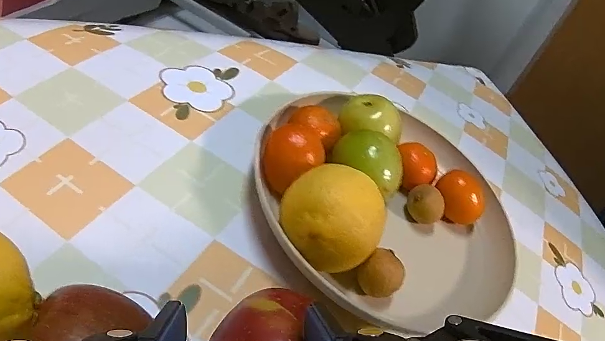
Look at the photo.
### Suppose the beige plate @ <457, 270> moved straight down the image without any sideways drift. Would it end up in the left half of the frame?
no

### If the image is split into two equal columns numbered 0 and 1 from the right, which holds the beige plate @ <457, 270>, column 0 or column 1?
column 0

